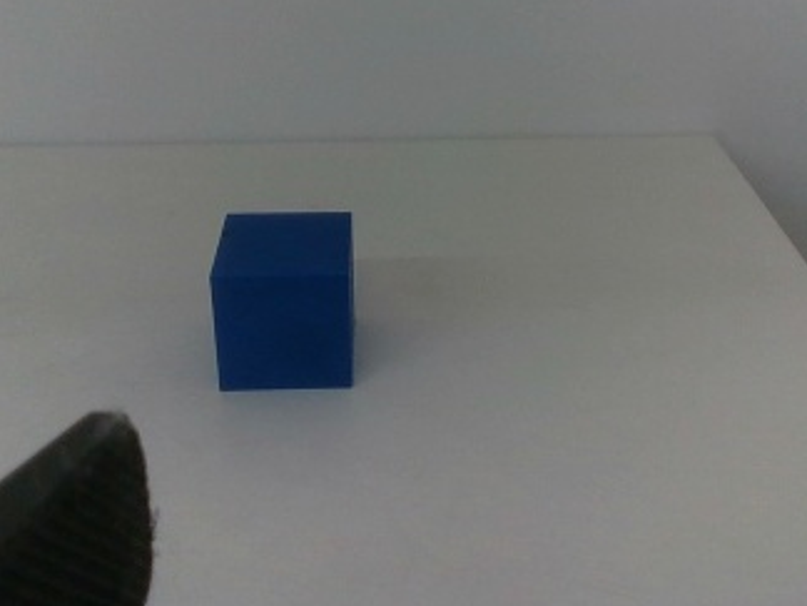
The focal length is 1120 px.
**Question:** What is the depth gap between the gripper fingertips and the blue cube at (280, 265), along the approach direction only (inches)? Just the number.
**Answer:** 10.8

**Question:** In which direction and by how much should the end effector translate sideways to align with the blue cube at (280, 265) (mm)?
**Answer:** left by 62

